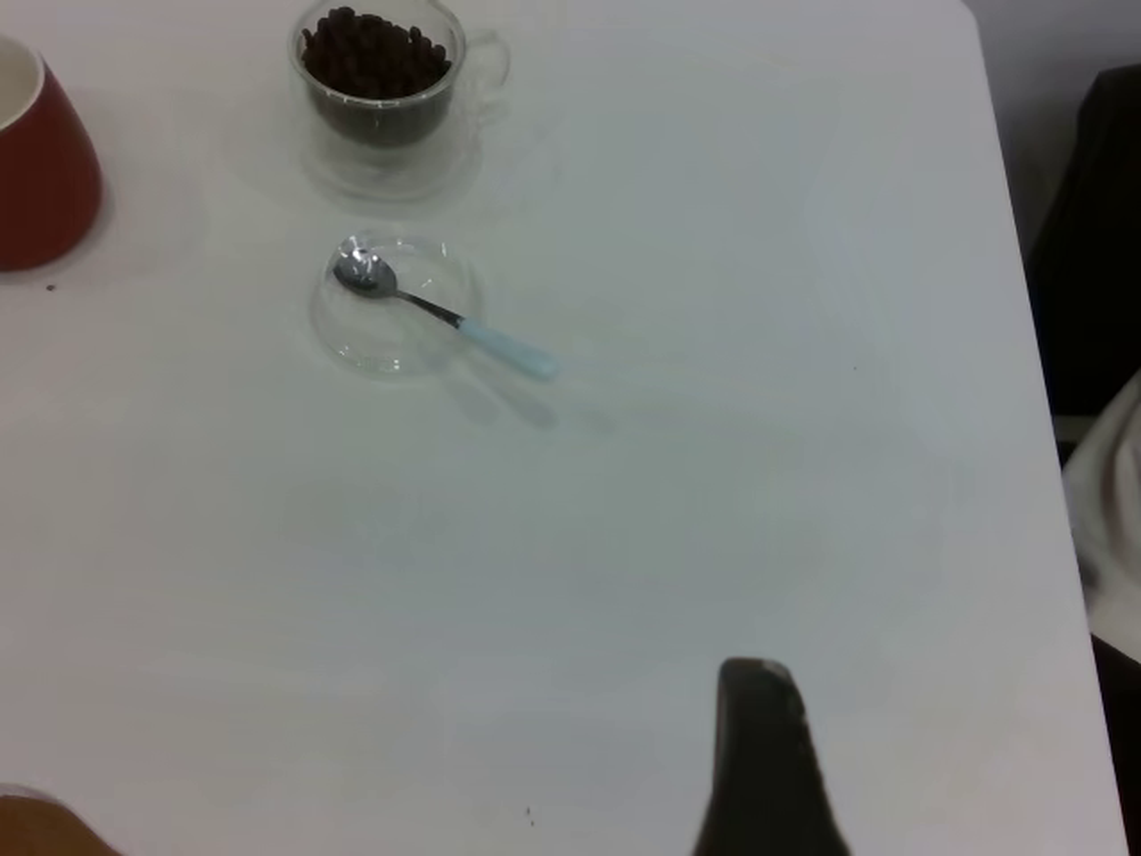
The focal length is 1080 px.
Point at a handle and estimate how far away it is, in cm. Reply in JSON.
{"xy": [532, 361], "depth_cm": 55.0}
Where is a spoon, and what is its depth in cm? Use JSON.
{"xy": [362, 271], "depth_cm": 56.1}
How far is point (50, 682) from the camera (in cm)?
45.1
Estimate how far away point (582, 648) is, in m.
0.479
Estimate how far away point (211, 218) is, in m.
0.577
